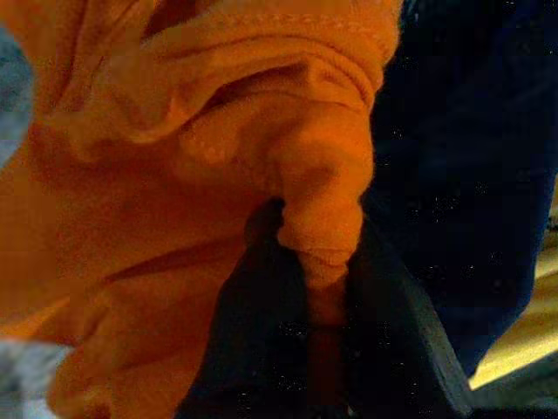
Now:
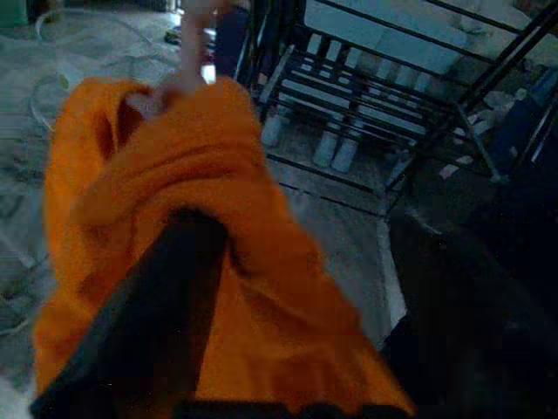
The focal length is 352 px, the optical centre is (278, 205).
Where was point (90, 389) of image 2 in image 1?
on the gripper
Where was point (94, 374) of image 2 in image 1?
on the gripper
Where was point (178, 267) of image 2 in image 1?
on the gripper
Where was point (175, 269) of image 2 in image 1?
on the gripper
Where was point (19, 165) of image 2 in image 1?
out of view
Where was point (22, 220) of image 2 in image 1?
out of view
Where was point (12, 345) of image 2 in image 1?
out of view
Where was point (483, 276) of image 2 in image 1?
on the gripper
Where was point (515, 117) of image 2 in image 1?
out of view
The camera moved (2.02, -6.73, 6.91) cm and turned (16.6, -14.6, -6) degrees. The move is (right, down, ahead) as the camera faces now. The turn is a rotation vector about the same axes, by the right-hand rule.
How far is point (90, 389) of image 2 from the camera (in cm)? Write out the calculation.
Same point in image 1: it moves with the camera, so can't triangulate
Depth: about 5.5 cm
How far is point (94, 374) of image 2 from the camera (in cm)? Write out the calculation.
Same point in image 1: it moves with the camera, so can't triangulate
Depth: about 5.5 cm
